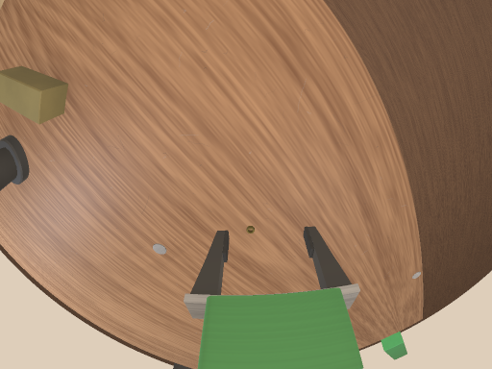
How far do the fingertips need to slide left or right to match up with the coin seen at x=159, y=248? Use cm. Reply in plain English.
To line the gripper up with the coin seen at x=159, y=248, it needs to move 14.9 cm to the left.
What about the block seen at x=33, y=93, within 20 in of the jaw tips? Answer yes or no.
yes
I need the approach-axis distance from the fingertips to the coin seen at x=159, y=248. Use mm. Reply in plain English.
Ignoring sideways offset, the coin seen at x=159, y=248 is ahead of the fingertips along the approach axis by 91 mm.
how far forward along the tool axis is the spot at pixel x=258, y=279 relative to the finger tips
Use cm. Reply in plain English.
The approach depth from the fingertips to the spot at pixel x=258, y=279 is about 9.2 cm.
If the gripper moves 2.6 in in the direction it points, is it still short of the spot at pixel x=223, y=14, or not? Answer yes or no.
yes
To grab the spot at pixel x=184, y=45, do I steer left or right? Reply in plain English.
Aligning the TCP with the spot at pixel x=184, y=45 requires a shift to the left.
